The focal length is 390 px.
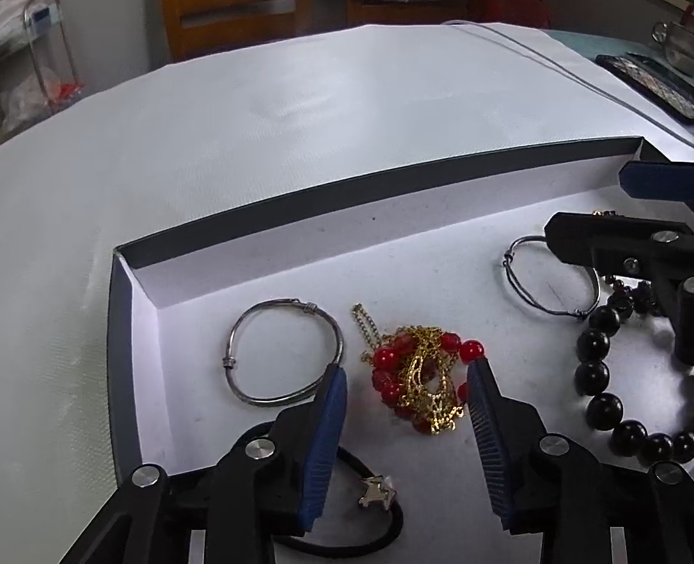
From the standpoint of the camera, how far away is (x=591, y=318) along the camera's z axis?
5.57 inches

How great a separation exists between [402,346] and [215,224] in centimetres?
8.3

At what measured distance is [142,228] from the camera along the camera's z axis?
0.660 ft

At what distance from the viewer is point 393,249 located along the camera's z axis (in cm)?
17.9

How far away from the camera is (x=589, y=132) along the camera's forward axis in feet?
0.85

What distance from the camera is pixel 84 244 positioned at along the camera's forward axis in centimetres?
19.7

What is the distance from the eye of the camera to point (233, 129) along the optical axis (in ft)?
0.85

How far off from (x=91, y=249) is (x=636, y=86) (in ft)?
1.82

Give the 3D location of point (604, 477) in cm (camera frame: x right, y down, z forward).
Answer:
(5.1, 4.2, 6.1)

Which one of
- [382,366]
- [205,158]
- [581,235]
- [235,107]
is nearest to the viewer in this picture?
[581,235]

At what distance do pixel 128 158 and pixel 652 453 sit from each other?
13.53 inches

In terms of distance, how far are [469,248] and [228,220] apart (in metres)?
0.11

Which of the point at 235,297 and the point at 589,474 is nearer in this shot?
the point at 589,474

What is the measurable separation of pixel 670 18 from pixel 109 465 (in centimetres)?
116.5

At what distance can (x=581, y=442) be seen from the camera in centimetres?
11.9

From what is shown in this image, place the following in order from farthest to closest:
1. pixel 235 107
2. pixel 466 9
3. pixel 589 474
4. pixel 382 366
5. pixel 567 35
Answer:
pixel 466 9 > pixel 567 35 > pixel 235 107 > pixel 382 366 > pixel 589 474

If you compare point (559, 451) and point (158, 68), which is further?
point (158, 68)

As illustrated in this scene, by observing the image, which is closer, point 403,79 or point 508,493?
point 508,493

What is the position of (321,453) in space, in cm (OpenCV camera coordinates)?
(-0.7, 4.0, 8.6)

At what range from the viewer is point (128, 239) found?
19.6 centimetres

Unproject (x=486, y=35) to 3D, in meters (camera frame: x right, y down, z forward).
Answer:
(0.161, -0.307, 0.395)

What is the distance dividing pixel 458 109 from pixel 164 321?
0.25 metres

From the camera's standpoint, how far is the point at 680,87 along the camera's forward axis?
0.35 metres
